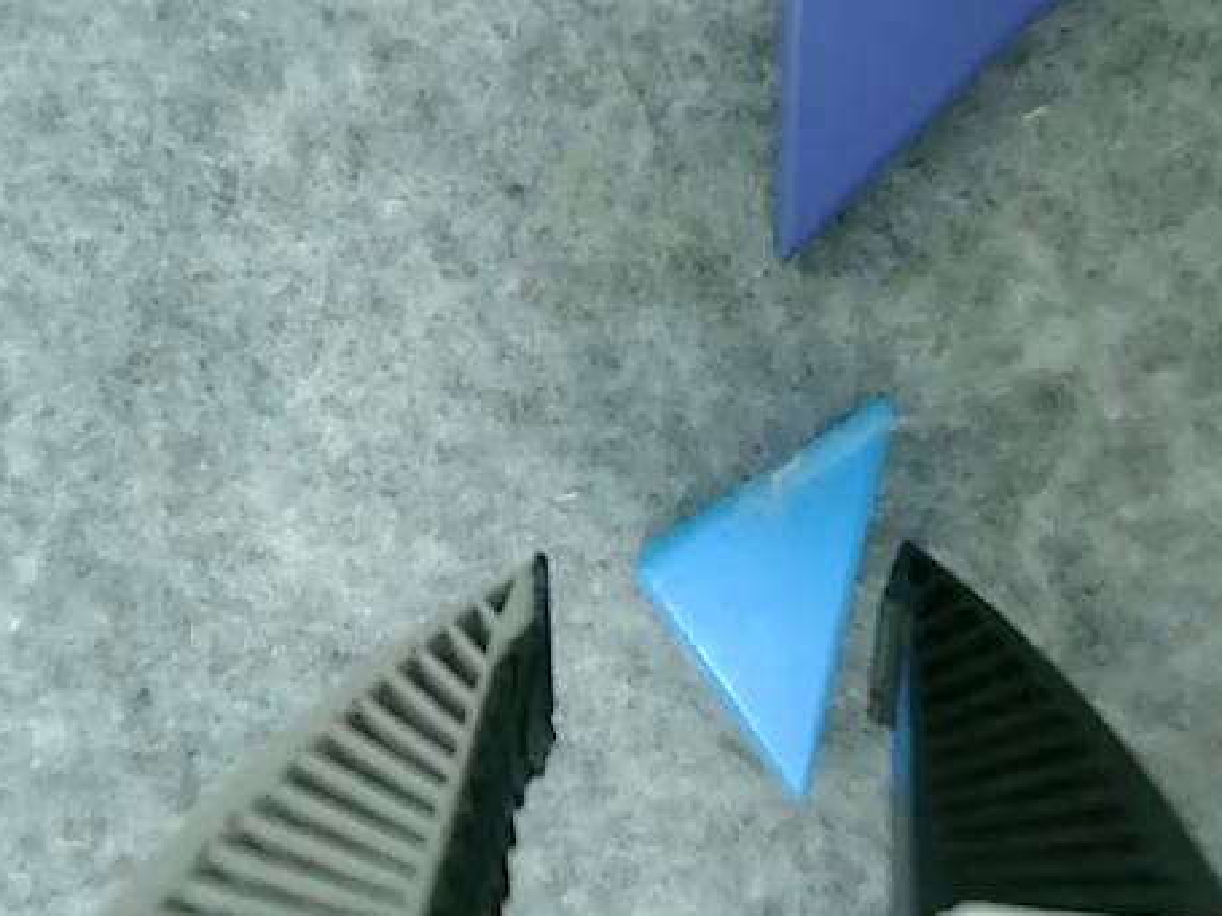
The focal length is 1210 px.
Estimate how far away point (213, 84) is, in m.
0.134
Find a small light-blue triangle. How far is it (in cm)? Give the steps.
Pixel: (772, 592)
Edges: (646, 551), (852, 601)
Size in pixels = sqrt((852 - 646)^2 + (601 - 551)^2) = 212 px
Real size: about 2.4 cm
Distance = focal length * real size / size in pixels = 1210 * 2.4 / 212 = 13.7 cm
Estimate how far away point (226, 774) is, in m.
0.150
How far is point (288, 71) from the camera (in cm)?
13.3
